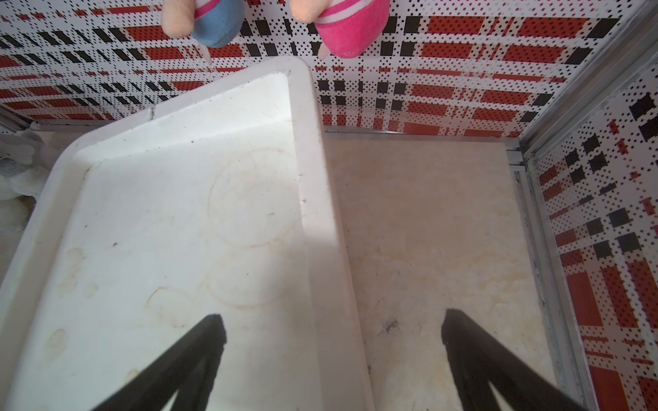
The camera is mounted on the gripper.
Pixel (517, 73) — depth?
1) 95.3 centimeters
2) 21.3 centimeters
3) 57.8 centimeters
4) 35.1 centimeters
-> 4
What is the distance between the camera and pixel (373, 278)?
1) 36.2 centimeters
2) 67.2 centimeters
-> 1
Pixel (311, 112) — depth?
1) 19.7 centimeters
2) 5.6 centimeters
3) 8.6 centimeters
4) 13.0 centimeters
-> 4
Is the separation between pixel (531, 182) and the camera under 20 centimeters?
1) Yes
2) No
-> 2
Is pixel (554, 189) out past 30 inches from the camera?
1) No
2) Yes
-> 1
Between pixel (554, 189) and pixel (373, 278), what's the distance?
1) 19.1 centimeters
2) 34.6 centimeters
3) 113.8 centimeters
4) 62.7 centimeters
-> 2
